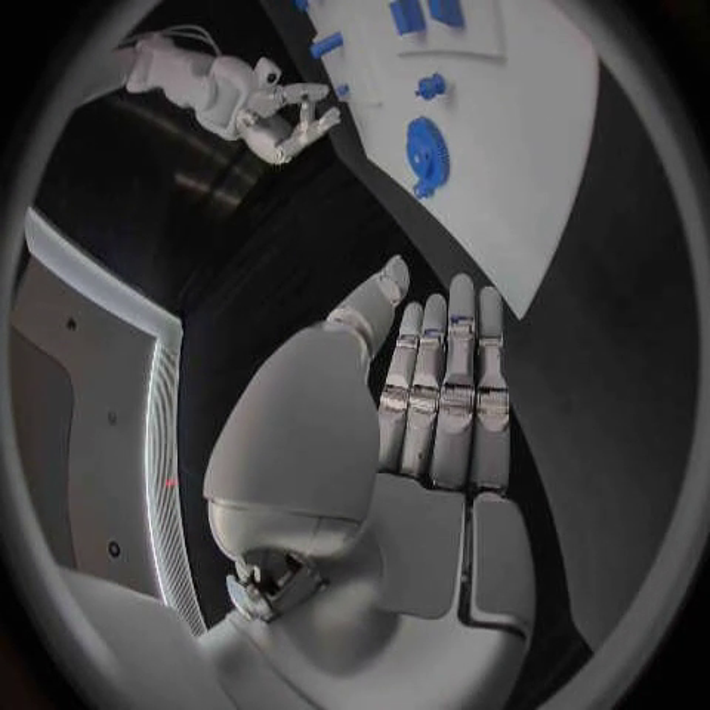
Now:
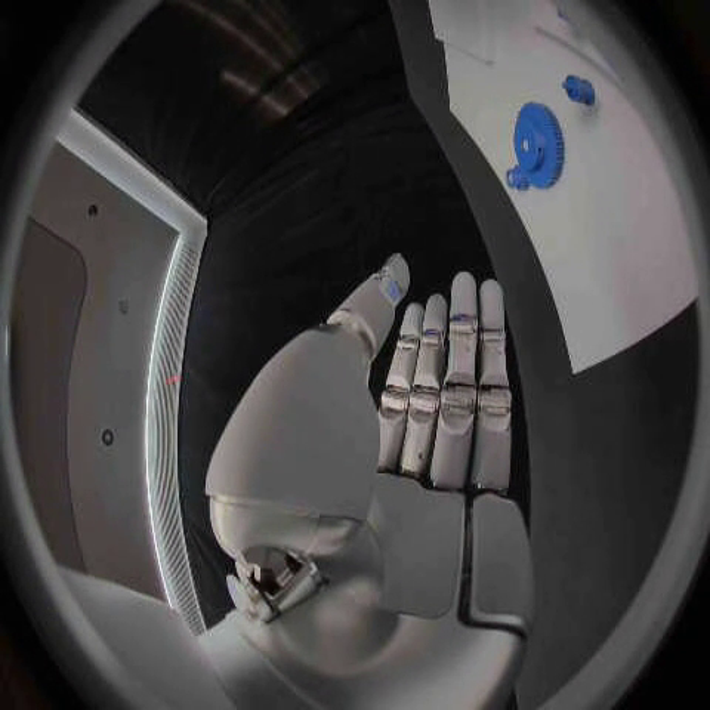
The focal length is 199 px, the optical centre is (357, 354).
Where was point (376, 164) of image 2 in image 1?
[325, 227]
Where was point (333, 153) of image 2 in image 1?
[286, 228]
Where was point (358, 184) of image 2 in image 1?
[313, 250]
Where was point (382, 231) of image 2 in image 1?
[341, 286]
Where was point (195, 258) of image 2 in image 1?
[175, 358]
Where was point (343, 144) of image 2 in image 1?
[294, 217]
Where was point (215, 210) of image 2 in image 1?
[187, 308]
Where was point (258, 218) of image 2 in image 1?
[228, 306]
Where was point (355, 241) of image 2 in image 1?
[319, 303]
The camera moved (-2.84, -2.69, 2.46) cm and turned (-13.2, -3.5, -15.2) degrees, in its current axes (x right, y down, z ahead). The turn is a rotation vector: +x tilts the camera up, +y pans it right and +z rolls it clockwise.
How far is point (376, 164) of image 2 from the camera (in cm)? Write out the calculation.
Match in image 1: (325, 227)
Lens distortion: too large to triangulate
Depth by eye ≈ 76.9 cm
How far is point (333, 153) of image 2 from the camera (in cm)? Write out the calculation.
Match in image 1: (286, 228)
Lens distortion: too large to triangulate
Depth by eye ≈ 86.5 cm
